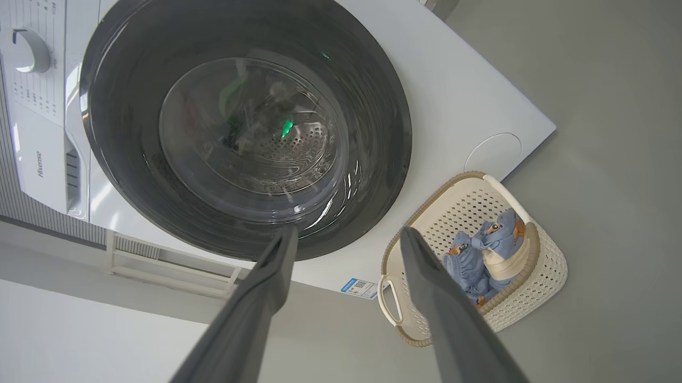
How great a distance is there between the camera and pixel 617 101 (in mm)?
393

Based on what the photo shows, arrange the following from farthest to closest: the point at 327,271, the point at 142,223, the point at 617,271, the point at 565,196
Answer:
the point at 327,271 > the point at 142,223 > the point at 565,196 > the point at 617,271

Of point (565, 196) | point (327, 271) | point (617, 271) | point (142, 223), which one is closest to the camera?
point (617, 271)

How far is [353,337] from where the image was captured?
2.455 feet

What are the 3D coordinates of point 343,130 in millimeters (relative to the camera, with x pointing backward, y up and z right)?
(-420, 97, 6)

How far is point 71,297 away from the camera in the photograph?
4.059 feet

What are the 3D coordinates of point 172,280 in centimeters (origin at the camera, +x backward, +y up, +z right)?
(-162.7, -56.1, -104.8)

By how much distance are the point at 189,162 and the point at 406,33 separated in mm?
386

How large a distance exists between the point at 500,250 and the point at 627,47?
16.15 inches

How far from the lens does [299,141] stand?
45.6 centimetres

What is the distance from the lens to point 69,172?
1.361ft

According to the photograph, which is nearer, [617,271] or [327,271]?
[617,271]

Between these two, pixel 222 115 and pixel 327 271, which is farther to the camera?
pixel 327 271

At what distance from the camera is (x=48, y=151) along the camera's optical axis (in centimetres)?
39.1

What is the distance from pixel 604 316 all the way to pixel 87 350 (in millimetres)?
1926

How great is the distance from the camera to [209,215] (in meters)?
0.481

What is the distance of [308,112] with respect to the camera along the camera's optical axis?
1.371 ft

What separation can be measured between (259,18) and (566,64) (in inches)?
22.45

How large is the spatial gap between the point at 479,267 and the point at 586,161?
23.9cm

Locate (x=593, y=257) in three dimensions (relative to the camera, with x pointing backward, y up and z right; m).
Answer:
(-0.352, -0.093, 0.352)

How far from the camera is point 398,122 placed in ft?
1.205

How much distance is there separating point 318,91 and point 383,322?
575mm
